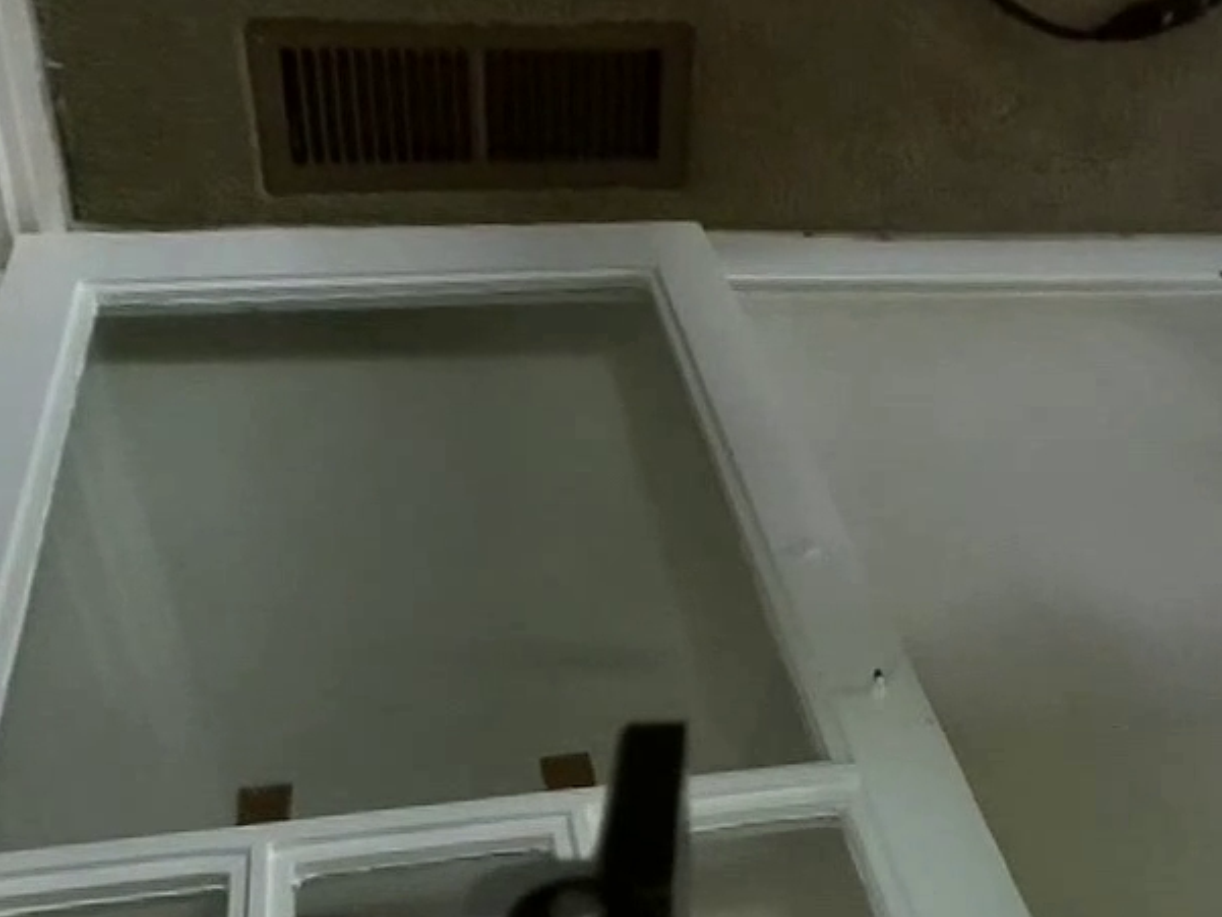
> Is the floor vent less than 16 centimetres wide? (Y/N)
Y
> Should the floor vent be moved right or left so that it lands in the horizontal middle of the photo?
right
